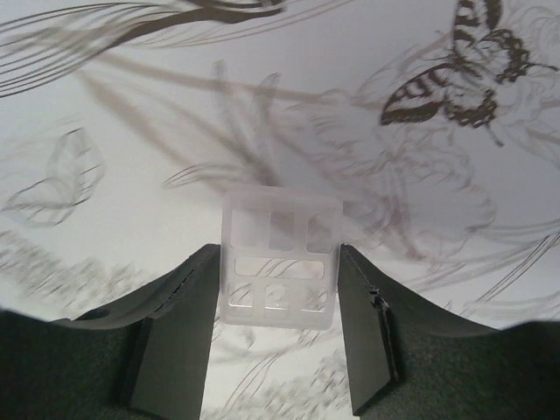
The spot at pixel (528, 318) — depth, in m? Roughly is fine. 0.19 meters
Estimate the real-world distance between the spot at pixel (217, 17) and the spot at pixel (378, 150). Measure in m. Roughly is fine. 0.11 meters
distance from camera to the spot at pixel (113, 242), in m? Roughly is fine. 0.20 meters
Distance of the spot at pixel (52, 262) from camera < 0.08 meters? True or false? false
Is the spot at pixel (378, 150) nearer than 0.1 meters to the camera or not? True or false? false
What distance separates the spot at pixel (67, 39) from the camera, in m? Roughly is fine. 0.18 meters
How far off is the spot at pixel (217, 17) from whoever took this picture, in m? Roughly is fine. 0.18 meters
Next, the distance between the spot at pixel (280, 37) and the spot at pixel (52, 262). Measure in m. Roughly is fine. 0.18 meters
